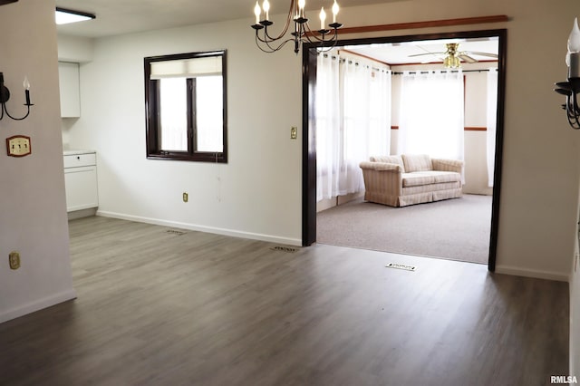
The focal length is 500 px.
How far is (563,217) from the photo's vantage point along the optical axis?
13.4ft

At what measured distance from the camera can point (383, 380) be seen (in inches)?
99.6

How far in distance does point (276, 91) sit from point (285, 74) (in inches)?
7.7

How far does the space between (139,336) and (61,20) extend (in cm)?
375

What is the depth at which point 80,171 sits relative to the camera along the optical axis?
6.57 metres

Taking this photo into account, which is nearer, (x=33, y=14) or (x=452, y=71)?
(x=33, y=14)

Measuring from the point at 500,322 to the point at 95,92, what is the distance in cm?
563

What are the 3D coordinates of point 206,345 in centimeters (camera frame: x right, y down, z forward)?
(-49, 89, 292)

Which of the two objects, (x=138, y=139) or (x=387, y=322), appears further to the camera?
(x=138, y=139)

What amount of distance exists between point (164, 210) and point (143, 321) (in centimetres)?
306

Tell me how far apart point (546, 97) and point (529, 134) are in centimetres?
32

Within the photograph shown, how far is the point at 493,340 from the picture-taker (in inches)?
118

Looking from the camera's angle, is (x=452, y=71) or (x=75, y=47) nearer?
(x=75, y=47)

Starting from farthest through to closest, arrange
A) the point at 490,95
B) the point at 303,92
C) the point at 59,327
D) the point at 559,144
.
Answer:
the point at 490,95 → the point at 303,92 → the point at 559,144 → the point at 59,327

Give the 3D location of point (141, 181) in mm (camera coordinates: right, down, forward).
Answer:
(-1899, -145, 6395)

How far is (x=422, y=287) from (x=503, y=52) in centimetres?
206

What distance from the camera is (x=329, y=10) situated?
15.8 ft

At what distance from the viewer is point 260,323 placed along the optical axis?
324 cm

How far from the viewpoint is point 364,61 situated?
8383mm

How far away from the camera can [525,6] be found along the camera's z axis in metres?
4.07

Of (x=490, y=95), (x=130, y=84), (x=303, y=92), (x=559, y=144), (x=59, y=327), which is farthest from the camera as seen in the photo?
(x=490, y=95)

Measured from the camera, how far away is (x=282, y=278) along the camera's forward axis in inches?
165

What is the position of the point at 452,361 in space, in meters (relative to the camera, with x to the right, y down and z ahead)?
(0.89, 0.92, 2.74)
